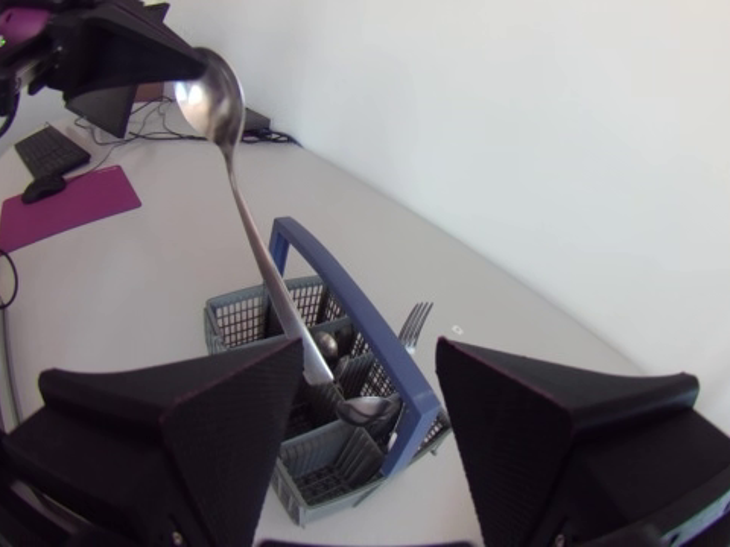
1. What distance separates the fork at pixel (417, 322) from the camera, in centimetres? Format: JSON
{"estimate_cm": 30.4}
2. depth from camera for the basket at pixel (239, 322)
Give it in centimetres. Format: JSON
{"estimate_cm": 35.8}
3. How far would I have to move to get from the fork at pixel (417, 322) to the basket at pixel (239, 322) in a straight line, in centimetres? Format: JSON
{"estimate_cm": 19.1}
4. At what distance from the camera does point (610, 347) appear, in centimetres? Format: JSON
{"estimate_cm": 61.2}
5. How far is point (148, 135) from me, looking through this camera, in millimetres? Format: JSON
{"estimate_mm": 865}
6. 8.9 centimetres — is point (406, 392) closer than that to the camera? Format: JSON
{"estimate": false}
